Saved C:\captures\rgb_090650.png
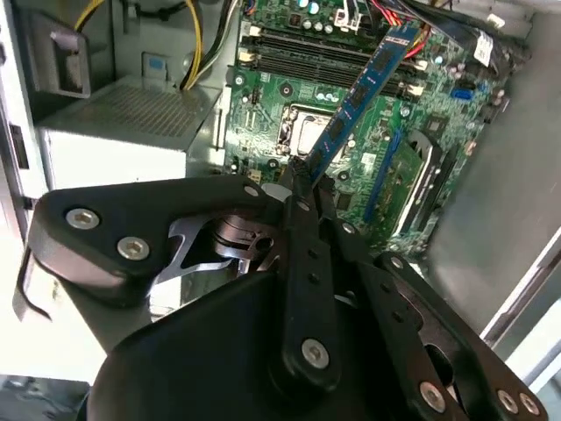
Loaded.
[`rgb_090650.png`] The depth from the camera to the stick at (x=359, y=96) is 153 mm.
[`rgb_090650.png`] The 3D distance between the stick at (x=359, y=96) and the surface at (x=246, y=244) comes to 87 mm.
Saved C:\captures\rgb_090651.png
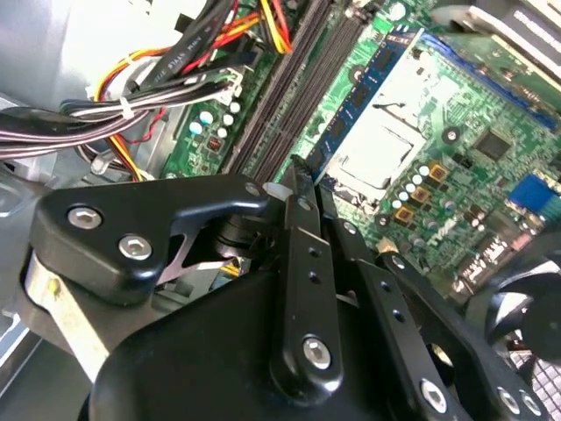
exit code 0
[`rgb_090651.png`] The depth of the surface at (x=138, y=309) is 70 mm.
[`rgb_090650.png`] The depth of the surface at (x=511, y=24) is 293 mm.
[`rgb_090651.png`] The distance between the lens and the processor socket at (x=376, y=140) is 222 mm.
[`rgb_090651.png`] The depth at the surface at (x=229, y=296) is 75 mm.
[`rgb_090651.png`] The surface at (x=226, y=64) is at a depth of 160 mm.
